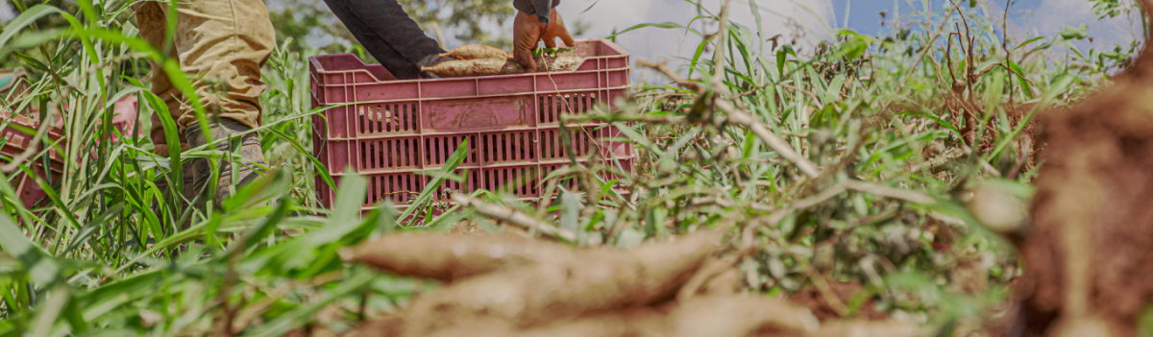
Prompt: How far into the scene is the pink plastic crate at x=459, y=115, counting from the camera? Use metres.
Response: 1.52 m

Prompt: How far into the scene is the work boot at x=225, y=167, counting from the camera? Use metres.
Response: 1.43 m

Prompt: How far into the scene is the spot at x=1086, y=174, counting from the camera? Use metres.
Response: 0.60 m

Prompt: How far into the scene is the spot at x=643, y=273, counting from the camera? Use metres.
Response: 0.64 m

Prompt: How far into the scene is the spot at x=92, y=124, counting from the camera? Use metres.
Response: 1.01 m

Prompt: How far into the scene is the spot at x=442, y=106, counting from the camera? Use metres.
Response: 1.51 m

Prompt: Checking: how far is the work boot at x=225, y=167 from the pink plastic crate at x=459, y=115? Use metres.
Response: 0.41 m

